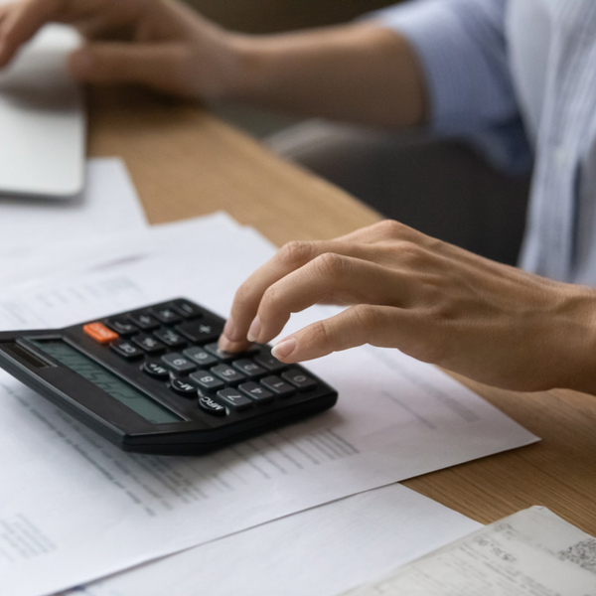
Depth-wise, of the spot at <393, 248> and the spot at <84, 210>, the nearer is the spot at <393, 248>.
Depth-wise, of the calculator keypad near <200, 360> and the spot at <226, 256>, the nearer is the calculator keypad near <200, 360>.
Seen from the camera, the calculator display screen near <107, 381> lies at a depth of 42 cm.
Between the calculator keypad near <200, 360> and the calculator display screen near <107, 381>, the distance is 4 cm.
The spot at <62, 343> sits 45 cm from the camera.
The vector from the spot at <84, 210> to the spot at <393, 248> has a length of 22 cm.
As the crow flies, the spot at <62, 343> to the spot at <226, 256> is 14 cm.
